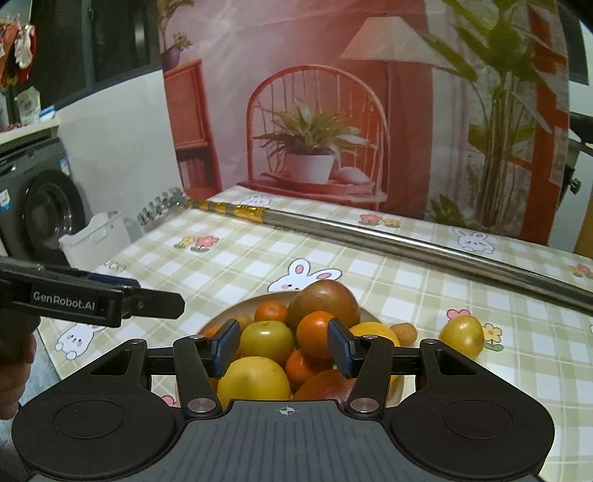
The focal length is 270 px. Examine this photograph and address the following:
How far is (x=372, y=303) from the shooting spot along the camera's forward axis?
0.32m

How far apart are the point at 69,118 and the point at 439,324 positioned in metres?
1.76

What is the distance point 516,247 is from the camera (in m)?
0.38

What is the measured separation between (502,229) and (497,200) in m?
0.08

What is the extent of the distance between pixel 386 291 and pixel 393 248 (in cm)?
8.4

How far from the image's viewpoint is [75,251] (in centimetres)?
97.8

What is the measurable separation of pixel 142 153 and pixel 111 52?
793mm

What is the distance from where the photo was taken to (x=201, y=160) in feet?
2.97

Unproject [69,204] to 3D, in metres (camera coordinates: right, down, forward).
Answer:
(-1.174, -0.292, 1.149)

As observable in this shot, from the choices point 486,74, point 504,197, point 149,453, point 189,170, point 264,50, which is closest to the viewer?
point 149,453

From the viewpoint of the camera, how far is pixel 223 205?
0.58 m

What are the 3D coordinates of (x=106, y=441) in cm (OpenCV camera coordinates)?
(-3.6, 3.7, 3.7)

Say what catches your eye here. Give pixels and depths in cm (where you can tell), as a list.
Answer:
- green-yellow apple [266,339]: 22.7 cm
- large brown-red fruit [322,300]: 24.7 cm
- beige plate [237,306]
- small yellow fruit [461,336]: 20.9 cm
- small brown fruit [404,332]: 24.7 cm
- big yellow citrus [254,378]: 18.3 cm

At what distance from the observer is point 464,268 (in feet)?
1.09

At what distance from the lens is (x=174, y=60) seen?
72.1 cm

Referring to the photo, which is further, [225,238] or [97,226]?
[97,226]

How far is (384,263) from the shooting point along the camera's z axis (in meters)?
0.38

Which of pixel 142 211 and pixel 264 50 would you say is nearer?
pixel 264 50
